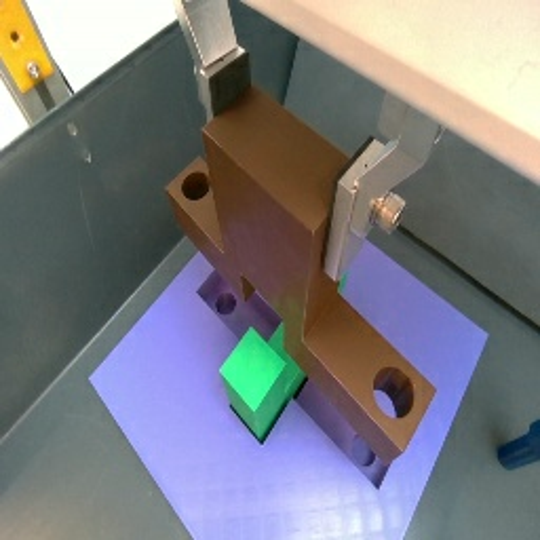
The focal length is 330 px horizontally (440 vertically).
**Question:** What distance separates point <507, 68> from the camera? Give it in centimetres.
**Answer:** 5.7 cm

**Question:** From point <161, 165>, how far is point <513, 418>? Give it in centimetres.
**Answer:** 37.6 cm

**Question:** between point <313, 180> and point <513, 418> which is further from camera
**Answer:** point <513, 418>

